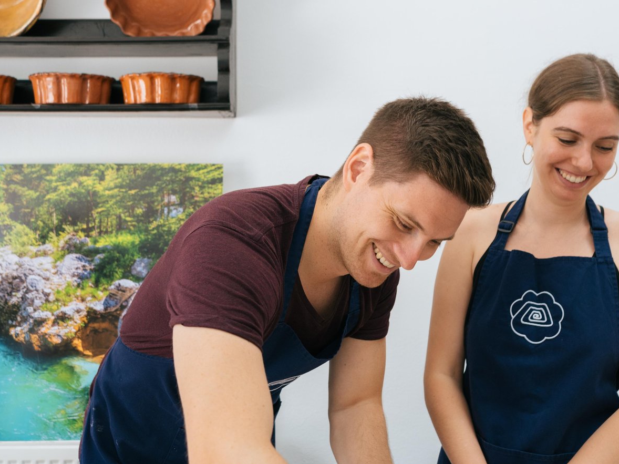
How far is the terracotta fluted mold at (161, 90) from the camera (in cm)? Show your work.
Edges: (119, 80), (203, 79)
True size: about 23.3 cm
Size in the image = sqrt((203 - 119)^2 + (80 - 79)^2) = 84 px
Focal length: about 630 px
Depth = focal length * true size / size in the image = 630 * 23.3 / 84 = 174.8 cm
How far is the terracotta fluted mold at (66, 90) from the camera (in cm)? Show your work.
Edges: (32, 88), (110, 88)
True size: about 21.9 cm
Size in the image = 110 - 32 = 78 px
Depth = focal length * true size / size in the image = 630 * 21.9 / 78 = 176.9 cm
